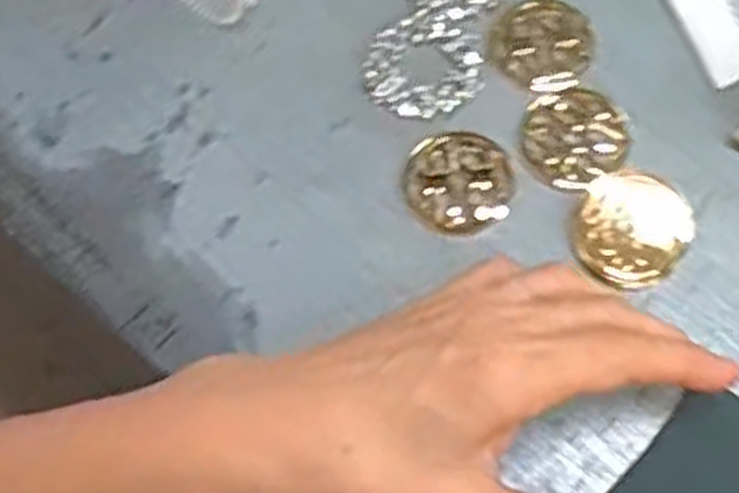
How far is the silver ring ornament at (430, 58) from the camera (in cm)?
44.1
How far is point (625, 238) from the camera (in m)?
0.408
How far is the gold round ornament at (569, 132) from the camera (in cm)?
42.9
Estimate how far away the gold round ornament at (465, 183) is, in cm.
42.2
